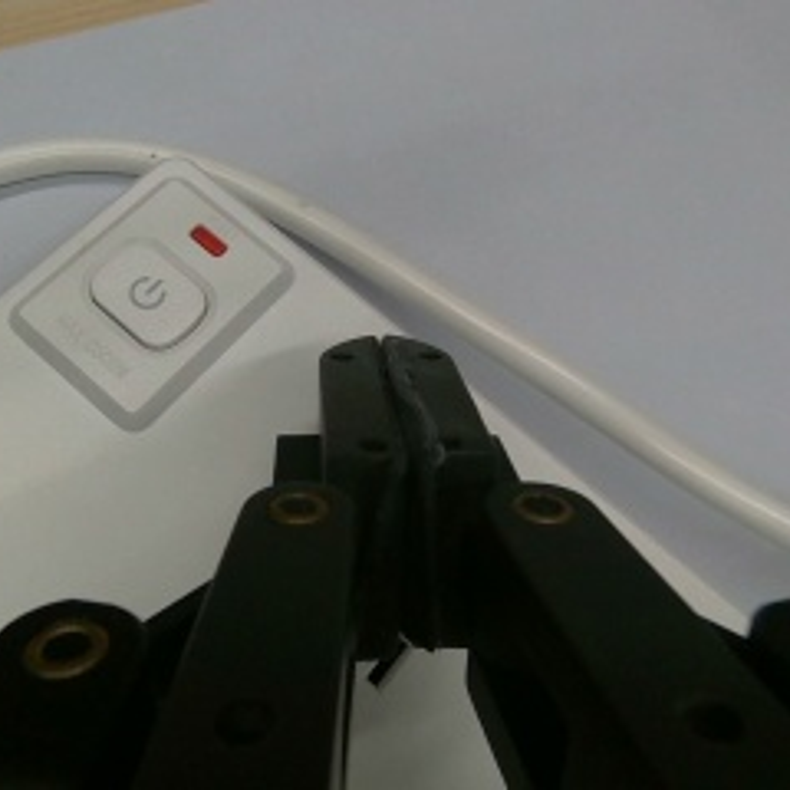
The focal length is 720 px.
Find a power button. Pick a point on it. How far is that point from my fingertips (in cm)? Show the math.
Where the fingertips would meet: pixel (397, 436), depth ≈ 11.2 cm
Power button: pixel (146, 291), depth ≈ 11.4 cm
Ahead = object depth - fingertip depth = 11.4 - 11.2 = 0.2 cm
Right of the fingertips ≈ -4.0 cm
Down from the fingertips ≈ -2.3 cm
Total distance = √(ahead² + right² + down²) = √(0.2² + (-4.0)² + (-2.3)²) = 4.6 cm
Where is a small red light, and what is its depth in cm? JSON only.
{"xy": [202, 235], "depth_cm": 11.9}
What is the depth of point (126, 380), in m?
0.11
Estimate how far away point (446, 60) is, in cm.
16.6
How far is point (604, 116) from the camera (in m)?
0.16
